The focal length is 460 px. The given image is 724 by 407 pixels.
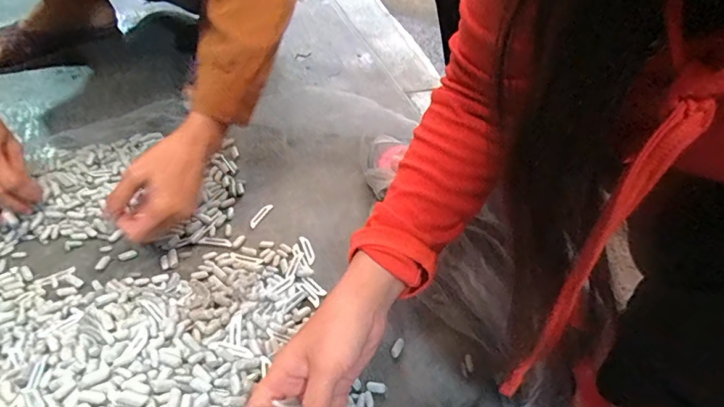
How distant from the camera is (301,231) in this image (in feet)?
1.86

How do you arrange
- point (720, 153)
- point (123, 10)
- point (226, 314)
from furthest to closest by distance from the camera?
point (123, 10), point (226, 314), point (720, 153)

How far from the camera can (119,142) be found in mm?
637

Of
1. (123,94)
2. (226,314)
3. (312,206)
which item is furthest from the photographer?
(123,94)

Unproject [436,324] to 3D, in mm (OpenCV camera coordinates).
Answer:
(80, 129, 487)

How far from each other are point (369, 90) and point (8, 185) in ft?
1.70

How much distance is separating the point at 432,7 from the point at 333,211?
0.93m

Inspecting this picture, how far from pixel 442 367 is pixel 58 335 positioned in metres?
0.36

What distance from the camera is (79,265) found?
51.3 centimetres

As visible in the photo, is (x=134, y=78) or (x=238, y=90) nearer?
(x=238, y=90)

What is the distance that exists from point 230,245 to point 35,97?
0.44 meters

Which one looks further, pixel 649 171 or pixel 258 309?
pixel 258 309

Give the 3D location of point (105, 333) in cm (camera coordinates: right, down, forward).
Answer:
(-22.8, 11.6, 40.5)

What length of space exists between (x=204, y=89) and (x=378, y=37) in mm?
530

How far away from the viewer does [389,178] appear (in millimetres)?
574

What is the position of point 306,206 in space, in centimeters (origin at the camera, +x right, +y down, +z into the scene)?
(-7.2, 0.4, 59.5)

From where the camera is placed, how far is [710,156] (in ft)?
0.62

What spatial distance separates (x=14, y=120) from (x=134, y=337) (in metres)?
0.48

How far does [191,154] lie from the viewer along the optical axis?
0.47 metres

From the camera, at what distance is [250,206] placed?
59.0cm

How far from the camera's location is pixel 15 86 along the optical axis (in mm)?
727

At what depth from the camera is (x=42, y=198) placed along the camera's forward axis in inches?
21.35

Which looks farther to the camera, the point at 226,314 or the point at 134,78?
the point at 134,78
